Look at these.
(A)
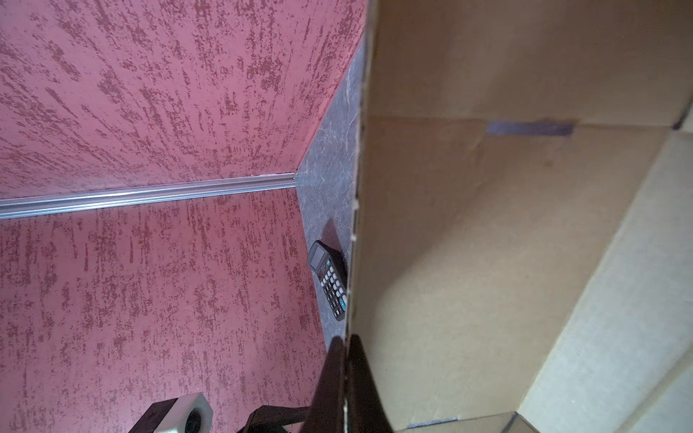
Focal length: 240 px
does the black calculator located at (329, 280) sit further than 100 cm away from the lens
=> No
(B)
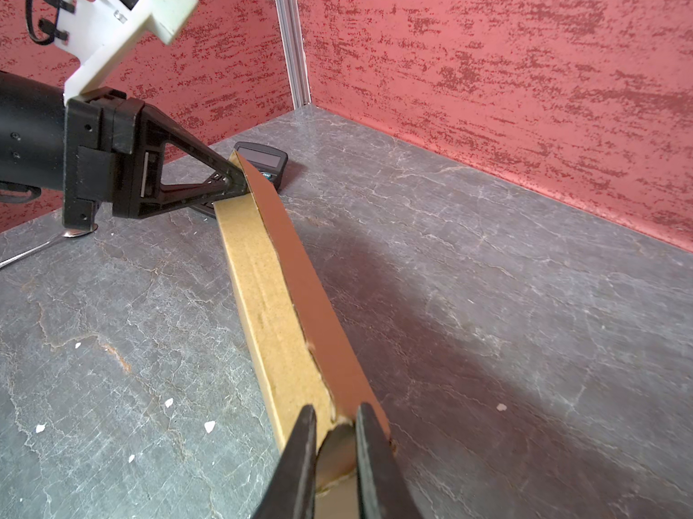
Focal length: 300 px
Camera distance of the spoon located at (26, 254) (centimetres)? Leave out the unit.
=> 42.8
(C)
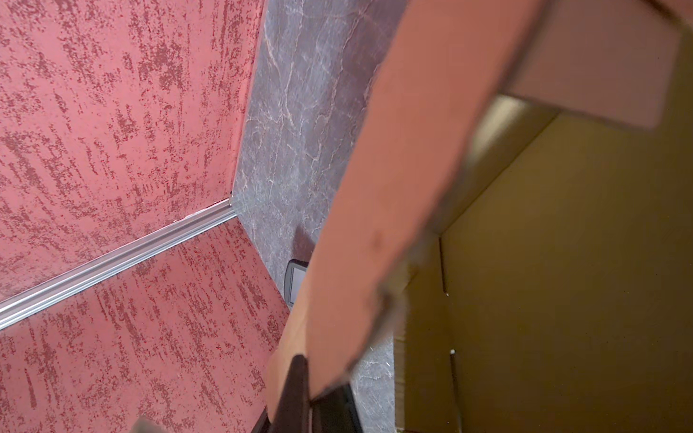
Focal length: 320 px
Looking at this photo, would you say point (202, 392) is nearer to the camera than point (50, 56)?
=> No
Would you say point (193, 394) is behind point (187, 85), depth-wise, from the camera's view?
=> Yes
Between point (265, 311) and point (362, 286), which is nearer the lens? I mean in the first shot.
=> point (362, 286)
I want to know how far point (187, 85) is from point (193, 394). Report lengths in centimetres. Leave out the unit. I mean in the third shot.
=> 53.4
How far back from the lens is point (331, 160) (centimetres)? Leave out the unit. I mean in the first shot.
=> 47.3
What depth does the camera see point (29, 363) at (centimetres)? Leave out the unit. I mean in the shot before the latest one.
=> 30.9
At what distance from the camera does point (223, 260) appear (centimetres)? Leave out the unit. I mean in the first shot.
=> 69.7
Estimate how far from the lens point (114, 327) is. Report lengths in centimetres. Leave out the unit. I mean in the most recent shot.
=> 59.4
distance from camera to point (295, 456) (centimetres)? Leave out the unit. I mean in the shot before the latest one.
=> 7.3
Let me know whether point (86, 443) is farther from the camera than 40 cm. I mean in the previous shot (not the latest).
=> No
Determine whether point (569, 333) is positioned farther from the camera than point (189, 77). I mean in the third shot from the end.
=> No
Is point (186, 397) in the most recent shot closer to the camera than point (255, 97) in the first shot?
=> No
